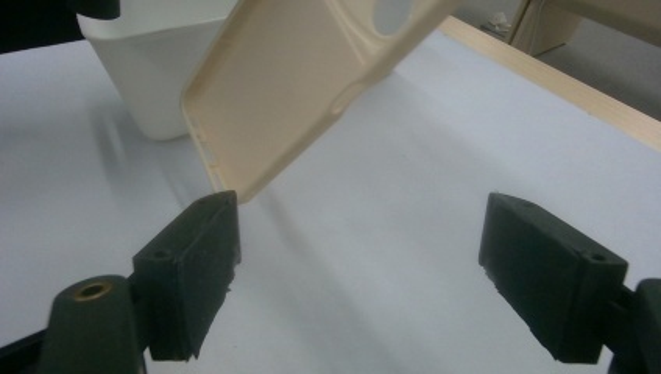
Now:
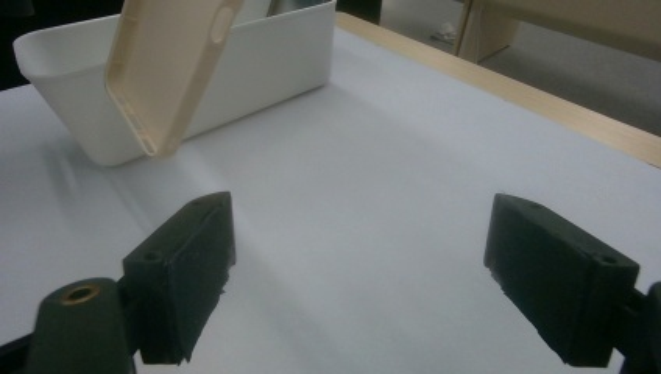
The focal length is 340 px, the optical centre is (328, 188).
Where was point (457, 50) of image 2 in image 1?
[510, 42]
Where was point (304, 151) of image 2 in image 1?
[363, 147]
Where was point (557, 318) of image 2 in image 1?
on the gripper
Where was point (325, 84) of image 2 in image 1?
[387, 73]
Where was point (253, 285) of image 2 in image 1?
[304, 293]
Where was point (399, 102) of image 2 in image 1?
[468, 101]
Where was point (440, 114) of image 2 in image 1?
[513, 121]
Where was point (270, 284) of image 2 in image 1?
[323, 294]
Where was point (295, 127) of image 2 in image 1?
[353, 117]
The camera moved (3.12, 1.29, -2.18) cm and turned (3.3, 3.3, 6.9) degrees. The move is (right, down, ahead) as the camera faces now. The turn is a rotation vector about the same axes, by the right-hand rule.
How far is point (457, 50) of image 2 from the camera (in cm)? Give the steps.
Match in image 1: (510, 42)
Lens distortion: small
Corrected for the turn = (510, 42) rotated by (-3.3, -3.3, -6.9) degrees = (465, 50)
Parallax in x = 465 − 457 = 8 px, too small to triangulate
Depth by eye ≈ 175.9 cm
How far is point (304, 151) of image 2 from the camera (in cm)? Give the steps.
Match in image 1: (363, 147)
Lens distortion: small
Corrected for the turn = (363, 147) rotated by (-3.3, -3.3, -6.9) degrees = (339, 164)
Parallax in x = 339 − 304 = 35 px
Pixels from centre = 339 − 328 = 11 px
Depth = (focal length × move right − pixels from centre × move ahead) / parallax = (340 × 3.12 − 11 × (-2.18)) / 35 = (1060.8 − (-23.98)) / 35 = 1084.78 / 35 = 31.0 cm
